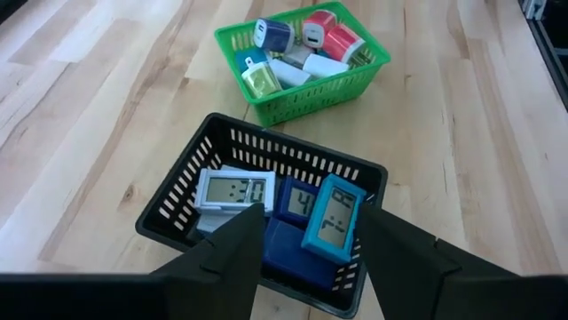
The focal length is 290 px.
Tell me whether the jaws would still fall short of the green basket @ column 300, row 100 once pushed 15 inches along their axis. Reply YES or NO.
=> NO
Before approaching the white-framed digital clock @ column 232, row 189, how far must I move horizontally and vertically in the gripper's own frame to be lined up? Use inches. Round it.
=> You'd move 2 inches left and 2 inches down.
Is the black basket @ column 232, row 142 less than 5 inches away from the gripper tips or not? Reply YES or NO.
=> NO
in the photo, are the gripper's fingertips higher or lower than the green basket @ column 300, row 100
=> The gripper's fingertips are lower in the photo.
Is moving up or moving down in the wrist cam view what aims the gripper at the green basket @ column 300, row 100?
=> The gripper should go up.
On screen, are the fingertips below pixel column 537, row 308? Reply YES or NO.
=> NO.
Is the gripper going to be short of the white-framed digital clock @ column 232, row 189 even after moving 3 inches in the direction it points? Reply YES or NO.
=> YES
